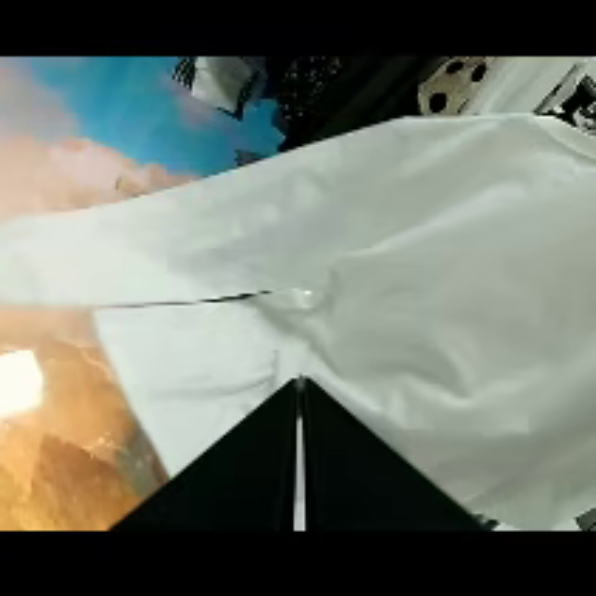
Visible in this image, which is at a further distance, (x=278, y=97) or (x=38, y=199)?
(x=278, y=97)

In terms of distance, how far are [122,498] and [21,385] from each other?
0.151 m

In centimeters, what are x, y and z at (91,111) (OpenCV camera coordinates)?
(-29.1, -26.3, 95.1)

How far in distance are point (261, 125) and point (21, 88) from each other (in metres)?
0.441

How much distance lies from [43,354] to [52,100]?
0.398 meters

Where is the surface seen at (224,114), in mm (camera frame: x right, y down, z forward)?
(-125, -313, 1156)

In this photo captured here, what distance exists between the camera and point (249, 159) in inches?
44.68

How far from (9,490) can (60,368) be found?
5.40 inches

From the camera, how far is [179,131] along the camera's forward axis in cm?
105.3

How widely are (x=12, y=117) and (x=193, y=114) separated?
0.321 meters

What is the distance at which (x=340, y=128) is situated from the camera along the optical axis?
3.396 feet

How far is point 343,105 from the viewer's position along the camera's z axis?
3.364 feet

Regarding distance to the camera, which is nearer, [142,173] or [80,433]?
[80,433]

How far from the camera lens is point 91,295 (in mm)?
761

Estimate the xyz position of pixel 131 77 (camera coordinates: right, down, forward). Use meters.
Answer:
(-0.258, -0.342, 1.047)

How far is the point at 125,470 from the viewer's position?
0.691m

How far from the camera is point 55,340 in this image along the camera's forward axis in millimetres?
712

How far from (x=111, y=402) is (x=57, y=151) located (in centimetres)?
35.7

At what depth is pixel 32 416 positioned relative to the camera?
0.659m

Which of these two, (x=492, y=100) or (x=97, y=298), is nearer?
(x=97, y=298)

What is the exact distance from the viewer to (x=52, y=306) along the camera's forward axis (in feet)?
2.394
